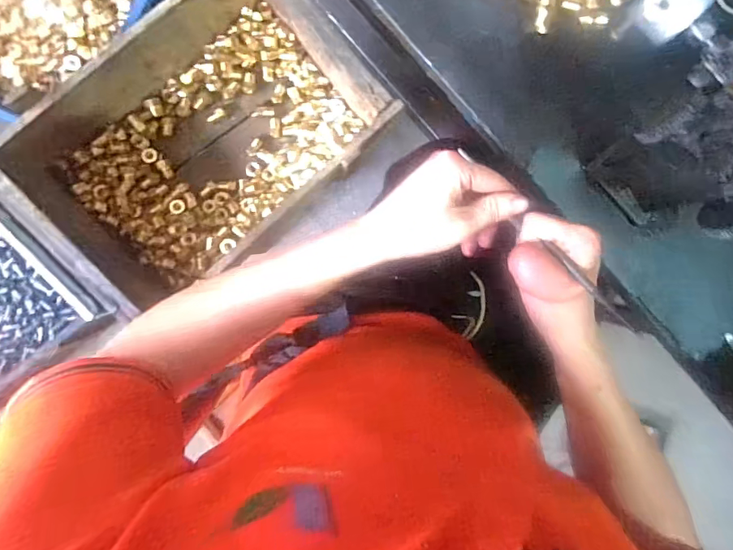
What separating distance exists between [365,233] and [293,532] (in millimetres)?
190

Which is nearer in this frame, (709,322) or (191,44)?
(709,322)

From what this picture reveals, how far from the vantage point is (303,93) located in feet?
1.95

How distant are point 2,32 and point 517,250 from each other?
3.345 ft

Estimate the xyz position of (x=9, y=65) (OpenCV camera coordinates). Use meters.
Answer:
(-0.634, -0.379, 0.869)

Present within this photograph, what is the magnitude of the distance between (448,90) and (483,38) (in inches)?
2.38

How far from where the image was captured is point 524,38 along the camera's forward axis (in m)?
0.43

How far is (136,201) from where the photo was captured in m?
0.59

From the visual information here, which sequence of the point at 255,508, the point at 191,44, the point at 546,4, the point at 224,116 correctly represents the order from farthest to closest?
the point at 224,116 → the point at 191,44 → the point at 546,4 → the point at 255,508

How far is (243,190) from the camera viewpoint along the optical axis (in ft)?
1.97

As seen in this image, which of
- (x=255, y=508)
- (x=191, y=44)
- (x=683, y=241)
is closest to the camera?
(x=255, y=508)

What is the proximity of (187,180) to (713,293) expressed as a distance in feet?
2.05

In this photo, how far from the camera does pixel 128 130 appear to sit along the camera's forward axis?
57.9 centimetres

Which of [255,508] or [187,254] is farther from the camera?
[187,254]

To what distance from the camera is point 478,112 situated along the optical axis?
17.42 inches

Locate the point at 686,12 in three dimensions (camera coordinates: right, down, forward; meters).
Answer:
(0.201, -0.164, 0.263)

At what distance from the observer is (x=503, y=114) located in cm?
44.1

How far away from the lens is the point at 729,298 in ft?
1.57

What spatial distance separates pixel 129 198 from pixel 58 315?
47.7cm

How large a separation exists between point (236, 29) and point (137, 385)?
17.55 inches

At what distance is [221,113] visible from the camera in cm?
60.5

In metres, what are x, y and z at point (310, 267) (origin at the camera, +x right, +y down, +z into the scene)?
(-0.039, -0.007, 0.349)

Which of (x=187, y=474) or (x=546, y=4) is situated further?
(x=546, y=4)
